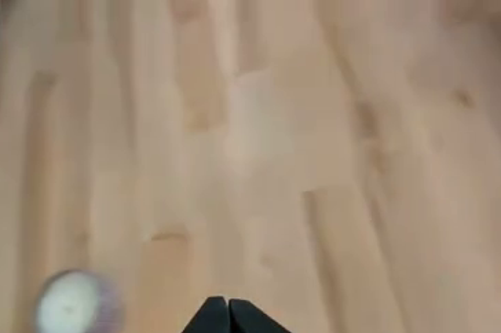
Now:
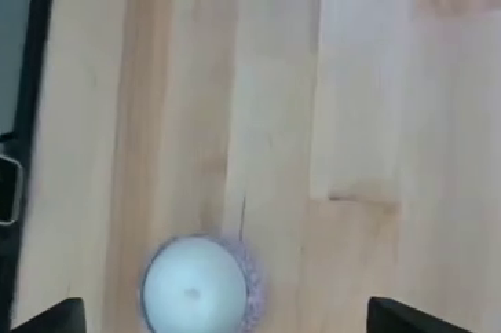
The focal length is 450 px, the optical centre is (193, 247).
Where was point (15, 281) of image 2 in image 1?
out of view
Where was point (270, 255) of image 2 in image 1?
[122, 283]
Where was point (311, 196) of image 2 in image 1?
[142, 240]
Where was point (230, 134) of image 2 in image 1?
[91, 217]
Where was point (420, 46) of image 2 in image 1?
[189, 150]
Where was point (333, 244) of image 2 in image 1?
[158, 266]
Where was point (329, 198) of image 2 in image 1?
[152, 239]
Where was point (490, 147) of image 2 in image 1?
[232, 194]
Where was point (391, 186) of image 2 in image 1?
[185, 226]
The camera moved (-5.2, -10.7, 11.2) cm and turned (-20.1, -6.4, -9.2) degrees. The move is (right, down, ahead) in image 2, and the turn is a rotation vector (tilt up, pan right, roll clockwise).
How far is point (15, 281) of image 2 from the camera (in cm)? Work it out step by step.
In image 1: out of view, so can't triangulate
Estimated depth ≈ 29.8 cm
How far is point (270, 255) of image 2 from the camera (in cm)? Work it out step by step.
In image 1: (122, 283)
Lens distortion: small
Without the rotation = (122, 283) rotated by (20.1, 6.4, 9.2) degrees = (179, 115)
Disparity in y = 115 − 255 = -140 px
Pixels from centre = 115 − 247 = -132 px
Depth = (focal length × move down − pixels from centre × move ahead) / disparity = (450 × (-10.7) − (-132) × 11.2) / (-140) = (-4815 − (-1478.4)) / (-140) = -3336.6 / (-140) = 23.8 cm
